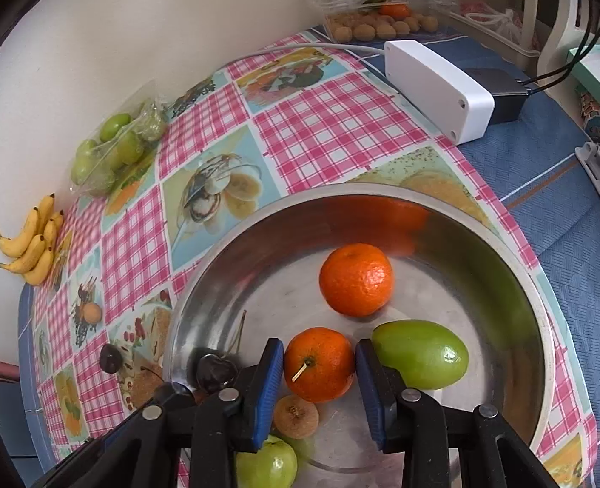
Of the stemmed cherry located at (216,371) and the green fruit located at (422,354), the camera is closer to the green fruit.
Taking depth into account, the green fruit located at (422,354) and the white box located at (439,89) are 18.6 cm apart.
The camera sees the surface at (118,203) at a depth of 29.2 cm.
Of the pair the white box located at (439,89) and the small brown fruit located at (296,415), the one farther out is the white box.
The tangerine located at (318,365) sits 11.1 cm from the camera.
